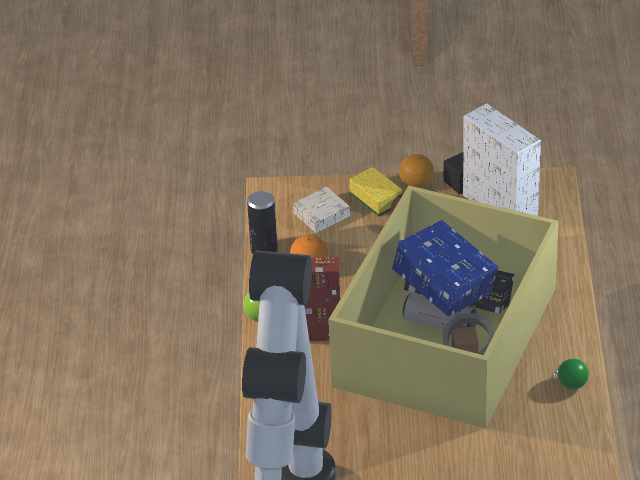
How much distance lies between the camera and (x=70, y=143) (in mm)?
5856

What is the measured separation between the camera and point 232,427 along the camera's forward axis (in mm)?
5057

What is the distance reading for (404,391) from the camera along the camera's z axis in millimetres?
4057

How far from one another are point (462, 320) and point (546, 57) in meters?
2.047

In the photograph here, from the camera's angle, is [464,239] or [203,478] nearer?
[464,239]

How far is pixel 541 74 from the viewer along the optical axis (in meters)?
6.007

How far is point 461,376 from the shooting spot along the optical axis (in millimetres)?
3974

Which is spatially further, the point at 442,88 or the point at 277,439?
the point at 442,88

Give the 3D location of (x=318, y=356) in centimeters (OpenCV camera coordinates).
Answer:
(-0.3, 21.7, 419.0)

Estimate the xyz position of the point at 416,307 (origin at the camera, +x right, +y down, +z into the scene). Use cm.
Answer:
(18.1, 12.7, 421.0)

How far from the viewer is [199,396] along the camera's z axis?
5135 millimetres

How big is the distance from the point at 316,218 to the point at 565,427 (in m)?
0.719

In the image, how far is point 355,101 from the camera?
19.513 ft

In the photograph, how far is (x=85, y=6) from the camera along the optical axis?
6323 millimetres

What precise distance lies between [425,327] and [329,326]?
0.907 feet

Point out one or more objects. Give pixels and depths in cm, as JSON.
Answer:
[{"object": "sponge", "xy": [374, 190], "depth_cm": 448.8}]

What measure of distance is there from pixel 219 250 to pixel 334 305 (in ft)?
4.540

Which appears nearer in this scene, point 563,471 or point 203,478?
point 563,471
